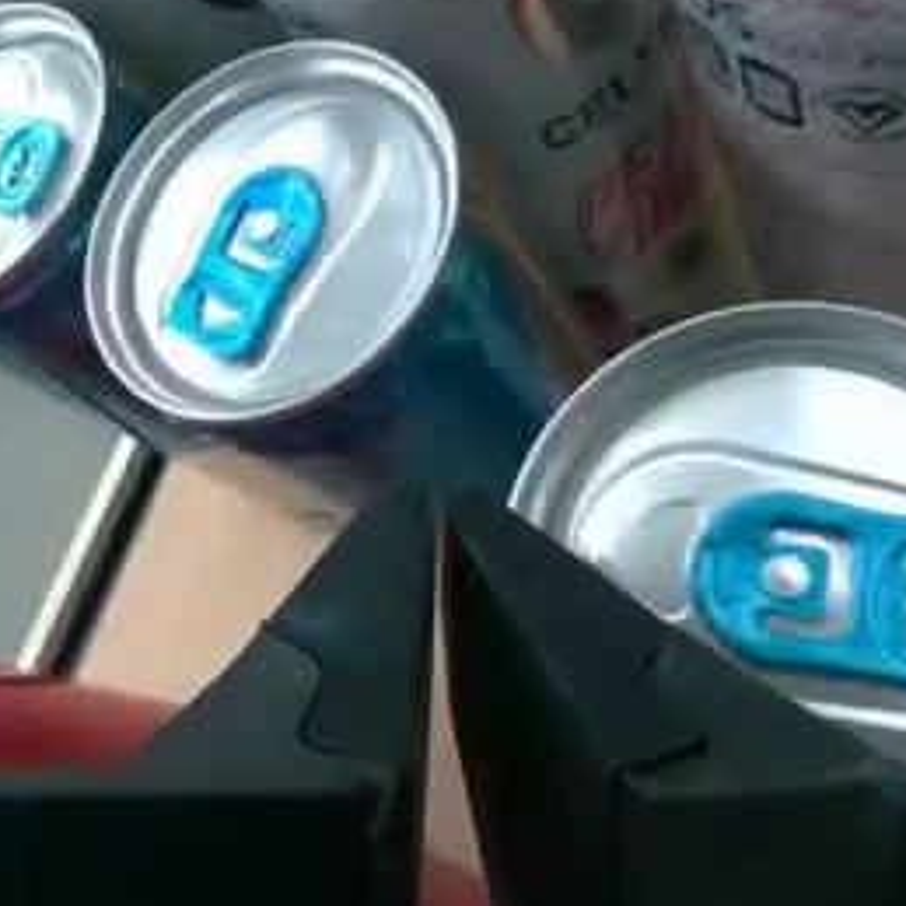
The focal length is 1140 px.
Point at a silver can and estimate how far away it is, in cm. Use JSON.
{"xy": [799, 470], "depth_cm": 10.2}
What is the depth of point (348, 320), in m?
0.129
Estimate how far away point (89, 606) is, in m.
0.317
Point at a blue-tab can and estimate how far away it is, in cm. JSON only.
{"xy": [327, 320], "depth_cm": 13.0}
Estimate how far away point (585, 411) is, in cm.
10.9
